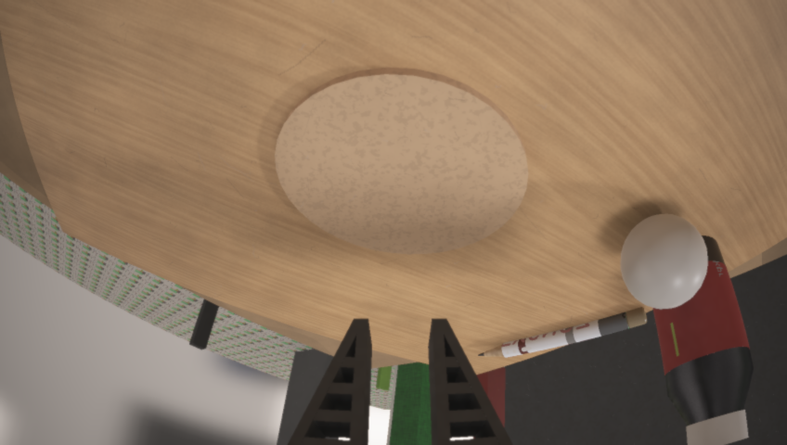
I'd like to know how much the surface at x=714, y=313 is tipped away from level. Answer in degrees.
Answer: 90
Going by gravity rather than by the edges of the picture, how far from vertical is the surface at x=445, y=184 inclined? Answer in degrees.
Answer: 90
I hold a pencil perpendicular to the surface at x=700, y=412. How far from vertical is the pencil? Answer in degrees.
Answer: 64
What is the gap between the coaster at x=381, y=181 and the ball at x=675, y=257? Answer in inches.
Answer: 2.0
